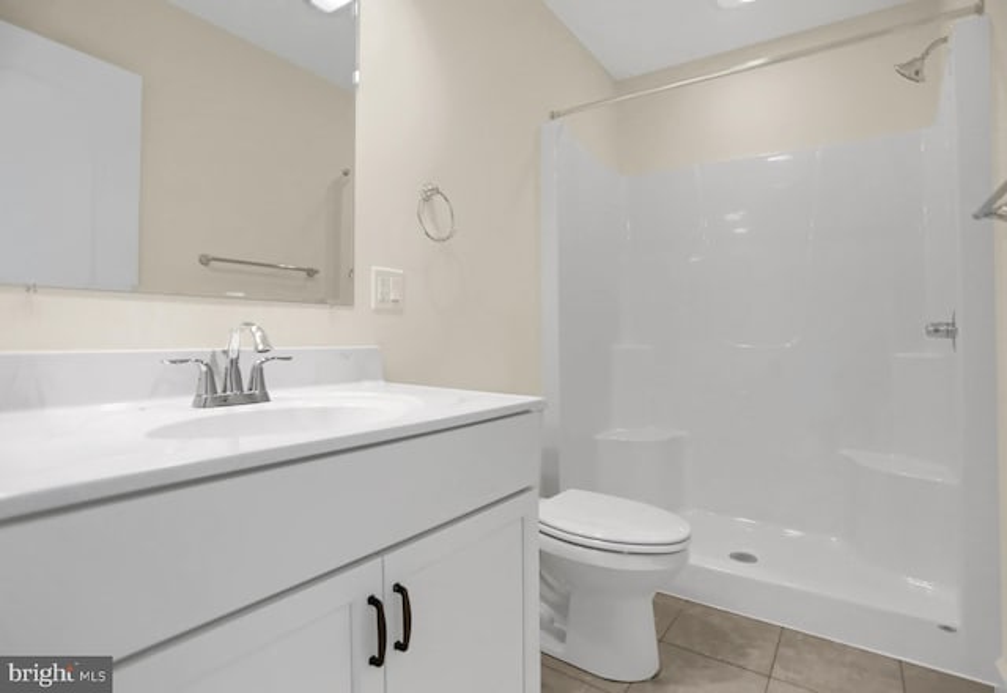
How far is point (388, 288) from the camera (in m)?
1.392
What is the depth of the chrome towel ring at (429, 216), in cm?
152.2
